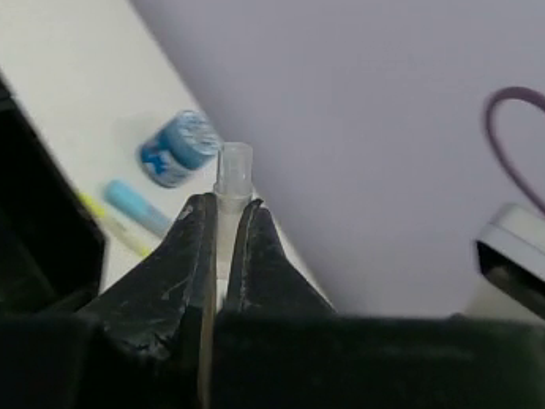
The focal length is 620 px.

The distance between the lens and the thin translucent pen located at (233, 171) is 14cm.
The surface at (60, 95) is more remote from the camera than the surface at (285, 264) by 55cm.
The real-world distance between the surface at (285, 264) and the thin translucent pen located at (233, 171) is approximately 4cm.
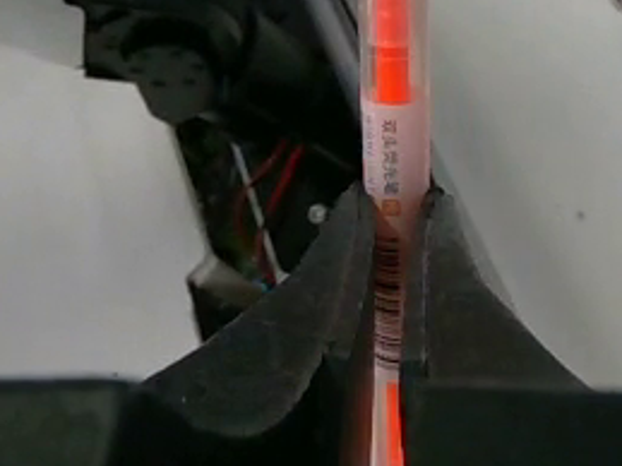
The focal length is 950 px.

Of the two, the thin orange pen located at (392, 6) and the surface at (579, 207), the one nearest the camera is the thin orange pen located at (392, 6).
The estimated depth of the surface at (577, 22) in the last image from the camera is 43cm.
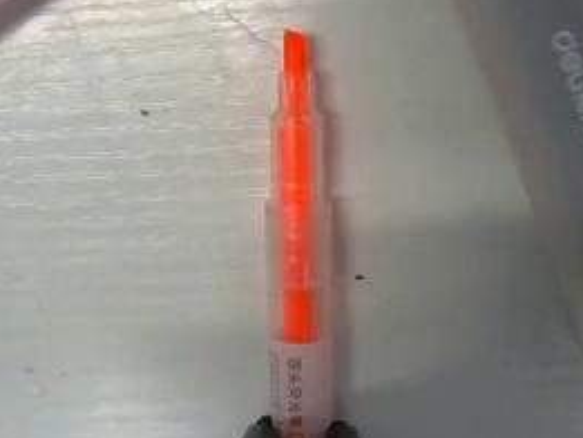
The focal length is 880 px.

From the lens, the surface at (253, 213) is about 14cm away.
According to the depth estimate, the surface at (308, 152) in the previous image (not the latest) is 49cm from the camera.
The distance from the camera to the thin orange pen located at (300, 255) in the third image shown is 13cm.
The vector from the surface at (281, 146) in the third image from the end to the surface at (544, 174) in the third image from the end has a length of 34cm.
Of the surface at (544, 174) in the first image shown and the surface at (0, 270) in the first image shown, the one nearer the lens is the surface at (0, 270) in the first image shown.
